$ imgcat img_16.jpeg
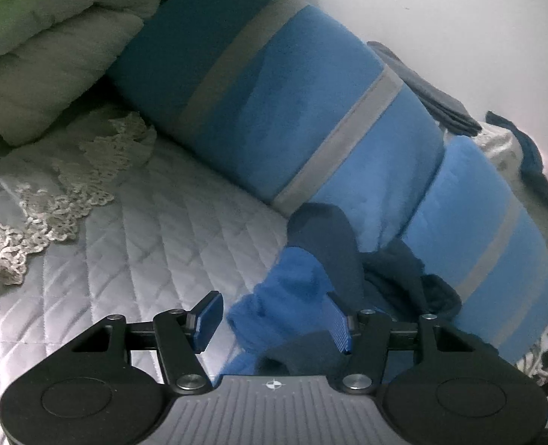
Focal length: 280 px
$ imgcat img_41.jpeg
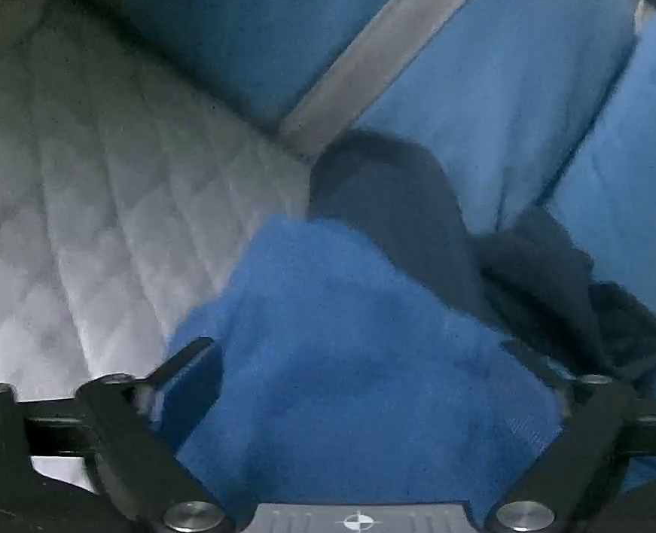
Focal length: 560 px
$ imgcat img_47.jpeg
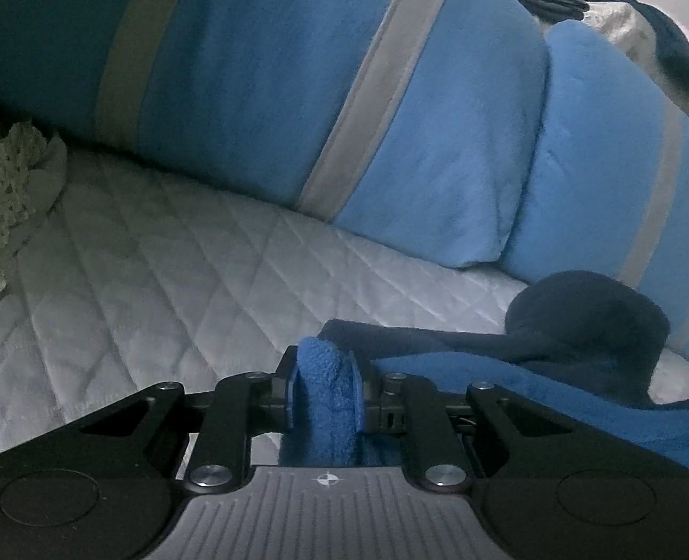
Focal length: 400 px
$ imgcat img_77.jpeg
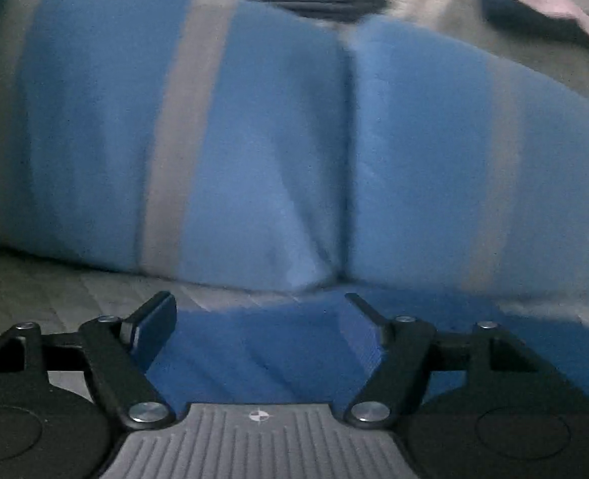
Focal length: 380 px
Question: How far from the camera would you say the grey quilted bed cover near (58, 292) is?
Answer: 31.8 cm

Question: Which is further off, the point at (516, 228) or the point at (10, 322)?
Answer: The point at (516, 228)

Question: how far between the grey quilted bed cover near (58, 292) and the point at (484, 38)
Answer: 69.0 cm

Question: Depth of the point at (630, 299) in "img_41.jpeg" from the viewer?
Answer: 45.2 cm

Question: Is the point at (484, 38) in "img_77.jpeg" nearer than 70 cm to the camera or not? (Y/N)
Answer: Y

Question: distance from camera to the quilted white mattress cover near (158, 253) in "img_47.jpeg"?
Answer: 25.3 cm

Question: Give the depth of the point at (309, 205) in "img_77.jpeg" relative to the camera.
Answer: 38.9 cm

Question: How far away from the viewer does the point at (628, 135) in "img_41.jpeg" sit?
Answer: 43.5 cm

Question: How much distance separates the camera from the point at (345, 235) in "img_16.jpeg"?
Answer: 35.1 cm

